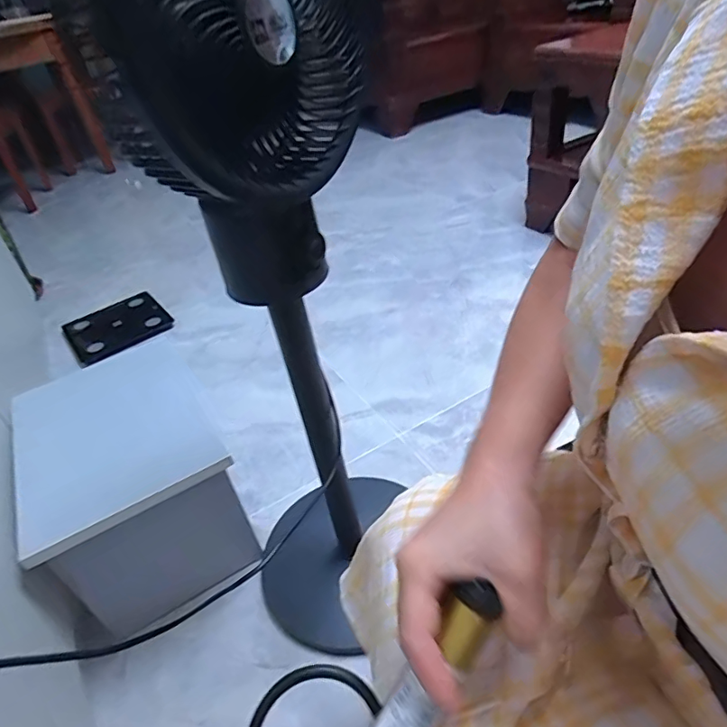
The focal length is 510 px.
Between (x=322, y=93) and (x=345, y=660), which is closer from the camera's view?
(x=322, y=93)

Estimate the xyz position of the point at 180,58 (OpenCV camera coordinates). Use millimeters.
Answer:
(-106, -177, 296)

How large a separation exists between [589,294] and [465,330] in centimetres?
100.8

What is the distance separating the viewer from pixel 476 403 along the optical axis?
101.0cm

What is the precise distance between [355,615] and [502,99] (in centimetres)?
266.8

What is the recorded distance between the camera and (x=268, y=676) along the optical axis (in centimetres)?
67.6

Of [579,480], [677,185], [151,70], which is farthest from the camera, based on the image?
[579,480]

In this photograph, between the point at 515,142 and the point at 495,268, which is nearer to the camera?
the point at 495,268

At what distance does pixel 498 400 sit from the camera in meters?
0.339

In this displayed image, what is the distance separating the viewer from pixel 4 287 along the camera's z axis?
1419 millimetres

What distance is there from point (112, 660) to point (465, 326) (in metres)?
0.926

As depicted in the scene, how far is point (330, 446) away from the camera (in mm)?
609

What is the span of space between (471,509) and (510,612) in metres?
0.054

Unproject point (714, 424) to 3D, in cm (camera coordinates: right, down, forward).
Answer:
(9.8, 1.7, 14.3)

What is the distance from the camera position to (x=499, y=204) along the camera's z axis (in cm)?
181.5

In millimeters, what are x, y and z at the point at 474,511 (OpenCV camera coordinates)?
(62, 82, 283)

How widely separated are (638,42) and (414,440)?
0.795 metres

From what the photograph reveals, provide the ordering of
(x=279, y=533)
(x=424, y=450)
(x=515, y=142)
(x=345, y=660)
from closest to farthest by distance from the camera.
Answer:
(x=345, y=660) < (x=279, y=533) < (x=424, y=450) < (x=515, y=142)

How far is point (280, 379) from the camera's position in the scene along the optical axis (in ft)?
3.828

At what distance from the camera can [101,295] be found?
1.627 meters

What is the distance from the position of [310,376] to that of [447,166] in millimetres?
1855

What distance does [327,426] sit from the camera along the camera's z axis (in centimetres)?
60.1

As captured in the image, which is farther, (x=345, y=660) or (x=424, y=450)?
(x=424, y=450)
